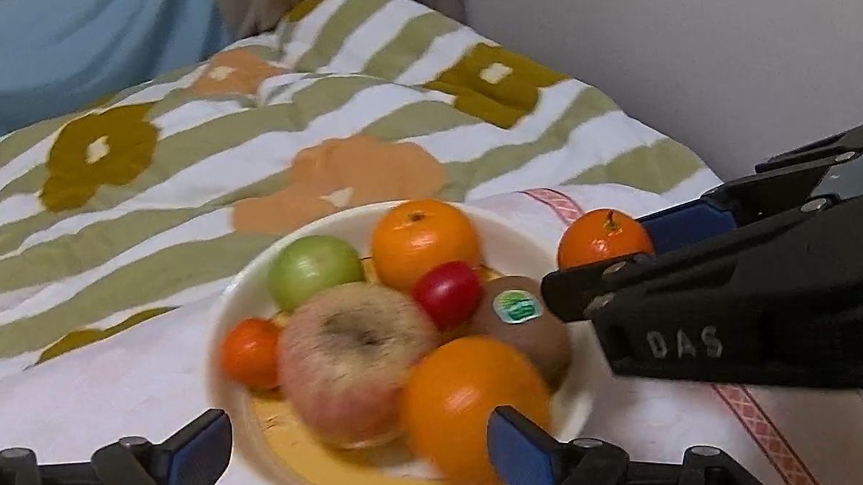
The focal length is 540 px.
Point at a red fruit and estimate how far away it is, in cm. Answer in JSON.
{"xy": [447, 291], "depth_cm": 25.2}
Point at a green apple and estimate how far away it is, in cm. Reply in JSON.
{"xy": [318, 261], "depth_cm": 28.5}
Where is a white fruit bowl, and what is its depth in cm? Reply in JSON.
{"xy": [266, 438], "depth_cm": 26.5}
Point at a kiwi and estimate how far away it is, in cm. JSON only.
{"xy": [511, 313], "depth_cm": 24.5}
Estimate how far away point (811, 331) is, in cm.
6.6
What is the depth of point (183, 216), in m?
0.734
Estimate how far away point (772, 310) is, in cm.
7.1
